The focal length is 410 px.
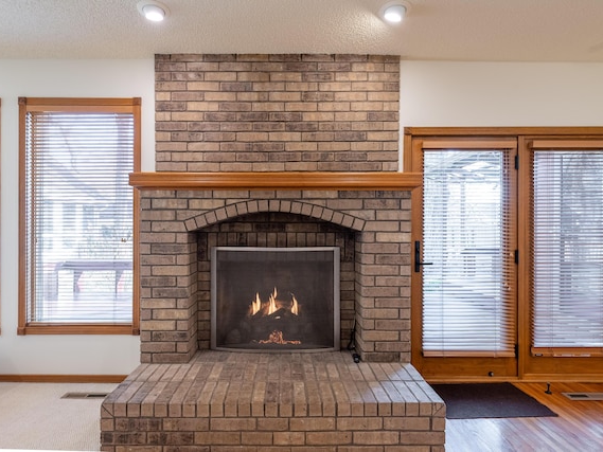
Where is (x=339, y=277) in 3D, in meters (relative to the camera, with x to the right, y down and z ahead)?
(0.28, 0.39, 3.07)

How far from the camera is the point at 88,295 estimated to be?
3.17 meters

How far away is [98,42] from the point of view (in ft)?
9.35

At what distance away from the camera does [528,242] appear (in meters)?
3.23

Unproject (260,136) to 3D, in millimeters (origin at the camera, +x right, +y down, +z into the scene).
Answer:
(-302, -657, 2993)

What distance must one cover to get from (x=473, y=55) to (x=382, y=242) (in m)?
1.58

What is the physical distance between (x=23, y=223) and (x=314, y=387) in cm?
251

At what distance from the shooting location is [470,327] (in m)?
3.21

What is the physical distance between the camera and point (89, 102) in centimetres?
310

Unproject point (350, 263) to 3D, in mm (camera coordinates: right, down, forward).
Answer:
(365, 279, 3095)

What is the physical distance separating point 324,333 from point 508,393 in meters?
1.40

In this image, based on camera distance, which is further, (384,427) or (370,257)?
(370,257)

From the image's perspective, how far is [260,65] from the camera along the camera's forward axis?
9.79ft

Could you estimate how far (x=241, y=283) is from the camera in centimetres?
305

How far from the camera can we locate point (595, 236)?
10.7ft

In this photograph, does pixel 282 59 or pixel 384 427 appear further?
pixel 282 59

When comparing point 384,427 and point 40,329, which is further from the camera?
point 40,329

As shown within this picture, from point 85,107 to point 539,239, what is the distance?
3657mm

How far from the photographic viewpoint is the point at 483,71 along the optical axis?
3.20m

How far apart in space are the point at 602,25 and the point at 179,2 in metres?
2.67

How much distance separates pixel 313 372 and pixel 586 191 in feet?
8.33
